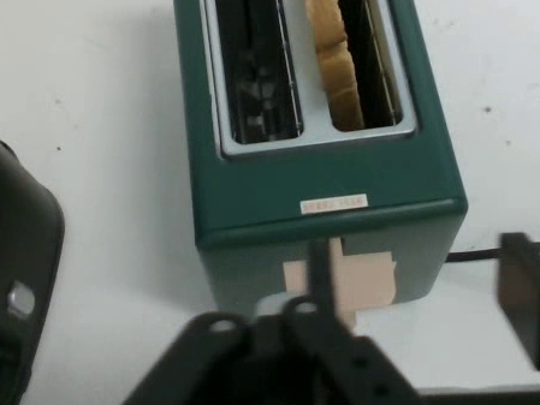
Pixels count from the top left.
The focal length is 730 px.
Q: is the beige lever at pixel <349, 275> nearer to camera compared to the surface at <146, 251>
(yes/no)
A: Yes.
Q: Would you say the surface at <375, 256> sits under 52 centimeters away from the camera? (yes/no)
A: Yes.
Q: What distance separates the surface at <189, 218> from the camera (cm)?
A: Its depth is about 49.7 centimeters.
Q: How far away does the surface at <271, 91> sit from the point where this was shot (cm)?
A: 46.5 centimeters.
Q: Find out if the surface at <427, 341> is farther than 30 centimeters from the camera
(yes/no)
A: Yes.
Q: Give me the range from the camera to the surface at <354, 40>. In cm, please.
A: Roughly 41.6 centimeters from the viewpoint.
